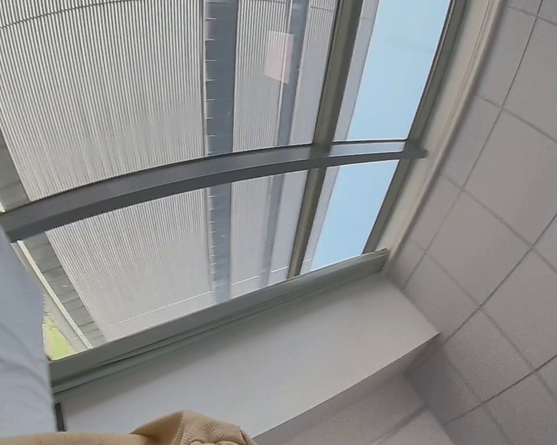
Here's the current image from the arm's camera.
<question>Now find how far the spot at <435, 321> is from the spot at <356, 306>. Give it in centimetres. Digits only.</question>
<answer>75.7</answer>
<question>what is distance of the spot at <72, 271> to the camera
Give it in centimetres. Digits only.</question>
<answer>126.5</answer>
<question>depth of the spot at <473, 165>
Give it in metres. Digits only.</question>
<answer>1.923</answer>
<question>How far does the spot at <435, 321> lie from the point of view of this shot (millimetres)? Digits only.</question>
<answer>2397</answer>
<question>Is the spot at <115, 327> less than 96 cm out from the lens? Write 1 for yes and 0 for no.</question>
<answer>0</answer>
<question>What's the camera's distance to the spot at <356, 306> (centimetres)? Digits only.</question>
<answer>242.0</answer>
